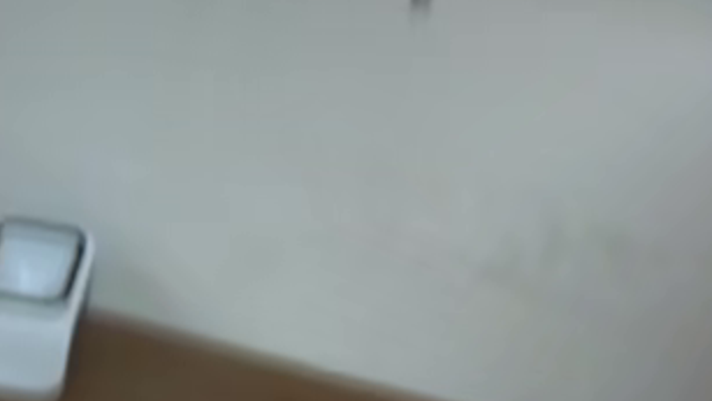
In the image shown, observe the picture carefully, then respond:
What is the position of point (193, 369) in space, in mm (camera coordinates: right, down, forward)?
(-139, 144, 632)

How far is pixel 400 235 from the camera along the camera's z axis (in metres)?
0.631

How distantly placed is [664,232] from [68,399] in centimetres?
48.2

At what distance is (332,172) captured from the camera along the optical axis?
2.015 feet

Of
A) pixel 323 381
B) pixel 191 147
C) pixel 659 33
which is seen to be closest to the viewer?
pixel 659 33

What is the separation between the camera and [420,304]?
0.651 metres

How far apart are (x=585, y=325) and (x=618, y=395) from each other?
75 mm

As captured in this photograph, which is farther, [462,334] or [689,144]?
[462,334]

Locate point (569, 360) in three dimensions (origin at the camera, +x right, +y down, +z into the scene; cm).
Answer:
(18.1, 13.7, 66.1)

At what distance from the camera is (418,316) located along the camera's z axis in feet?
2.153

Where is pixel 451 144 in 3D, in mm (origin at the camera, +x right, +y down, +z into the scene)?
(73, -44, 600)

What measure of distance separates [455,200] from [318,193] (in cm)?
11.1

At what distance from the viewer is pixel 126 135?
0.616 metres

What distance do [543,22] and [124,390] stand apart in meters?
0.428

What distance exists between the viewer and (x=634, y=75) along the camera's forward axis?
57.3 centimetres

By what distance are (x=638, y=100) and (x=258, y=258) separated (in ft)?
1.074

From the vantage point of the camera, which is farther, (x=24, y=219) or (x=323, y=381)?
(x=323, y=381)

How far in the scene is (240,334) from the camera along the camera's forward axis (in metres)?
0.676

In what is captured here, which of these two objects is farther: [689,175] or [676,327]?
[676,327]

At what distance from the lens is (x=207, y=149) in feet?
2.019

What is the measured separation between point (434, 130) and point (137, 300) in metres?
0.306

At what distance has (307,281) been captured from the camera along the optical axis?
0.652 m

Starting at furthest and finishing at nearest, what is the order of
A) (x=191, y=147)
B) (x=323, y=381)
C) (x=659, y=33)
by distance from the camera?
(x=323, y=381), (x=191, y=147), (x=659, y=33)
